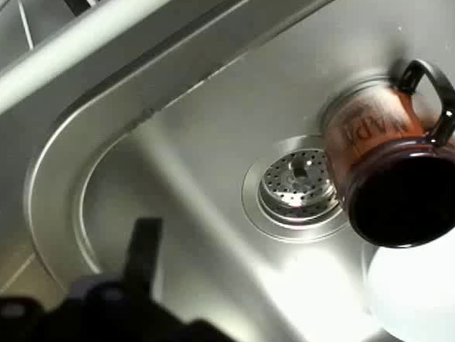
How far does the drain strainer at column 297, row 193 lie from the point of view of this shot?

Close to 49.6 cm.

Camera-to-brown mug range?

Roughly 39.0 cm from the viewpoint.

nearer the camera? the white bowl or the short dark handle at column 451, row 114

The short dark handle is nearer.

